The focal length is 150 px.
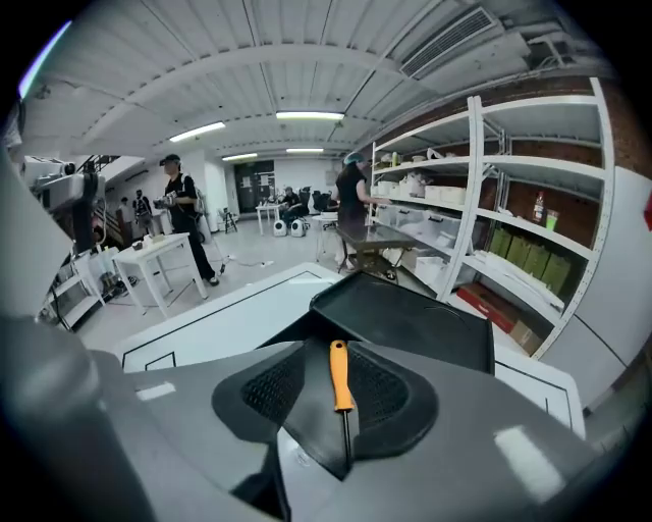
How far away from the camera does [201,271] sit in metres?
1.661

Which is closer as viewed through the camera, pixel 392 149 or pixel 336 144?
pixel 392 149

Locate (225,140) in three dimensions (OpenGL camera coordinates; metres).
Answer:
(-3.067, 3.838, -3.483)

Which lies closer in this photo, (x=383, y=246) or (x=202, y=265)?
(x=383, y=246)

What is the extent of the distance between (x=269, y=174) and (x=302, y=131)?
8.044 ft

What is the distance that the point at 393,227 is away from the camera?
2.068 metres

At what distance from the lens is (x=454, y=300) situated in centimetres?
126.4

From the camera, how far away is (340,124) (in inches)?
103.04

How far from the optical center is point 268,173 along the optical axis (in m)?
5.507

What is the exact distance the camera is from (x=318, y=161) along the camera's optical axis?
537.8 centimetres

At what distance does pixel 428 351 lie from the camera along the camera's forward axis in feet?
0.490

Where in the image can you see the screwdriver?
[339, 383]

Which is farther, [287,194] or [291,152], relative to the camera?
[291,152]

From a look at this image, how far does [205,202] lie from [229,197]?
68.67 inches

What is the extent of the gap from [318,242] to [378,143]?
311.4cm

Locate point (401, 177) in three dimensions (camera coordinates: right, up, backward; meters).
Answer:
(1.424, 1.607, -2.464)

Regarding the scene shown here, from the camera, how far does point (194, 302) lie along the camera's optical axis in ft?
4.779

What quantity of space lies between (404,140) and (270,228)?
4.070 metres
